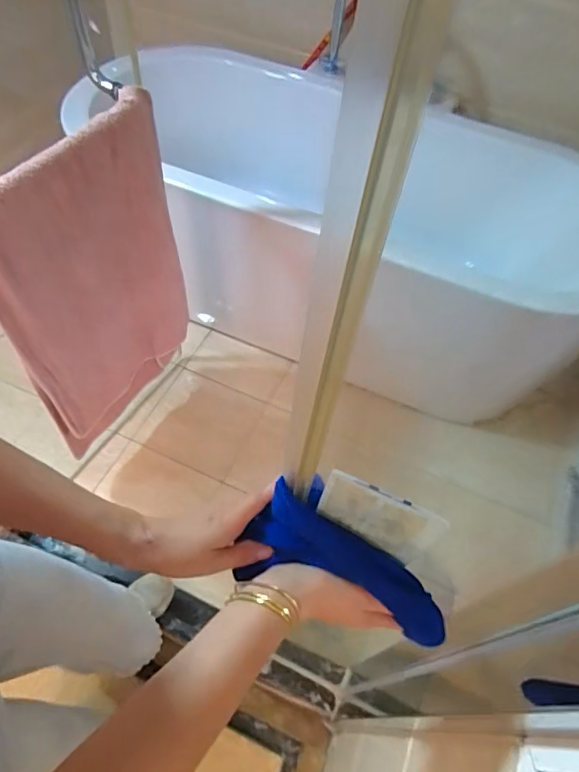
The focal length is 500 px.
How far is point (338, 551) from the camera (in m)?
0.358
